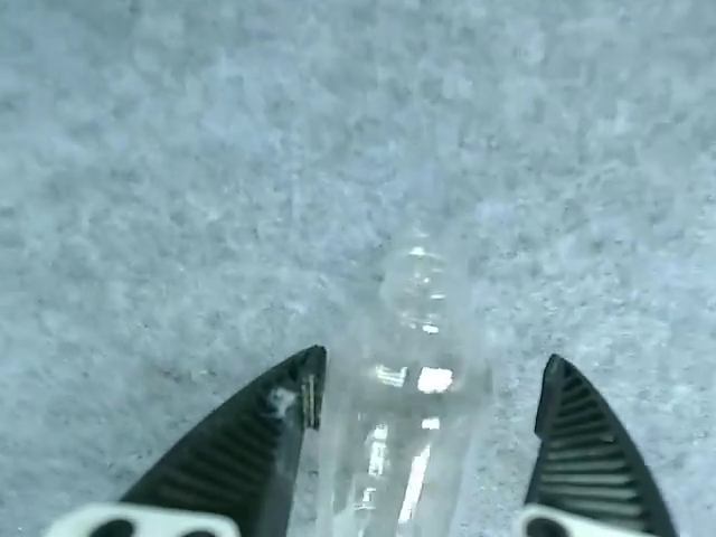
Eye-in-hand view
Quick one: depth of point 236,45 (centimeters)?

11.2 centimeters

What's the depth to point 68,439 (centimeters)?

17.1 centimeters

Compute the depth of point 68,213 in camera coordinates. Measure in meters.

0.133 meters

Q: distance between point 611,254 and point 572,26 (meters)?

0.055 meters

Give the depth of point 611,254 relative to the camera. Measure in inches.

5.0 inches

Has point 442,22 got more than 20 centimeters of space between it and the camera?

no

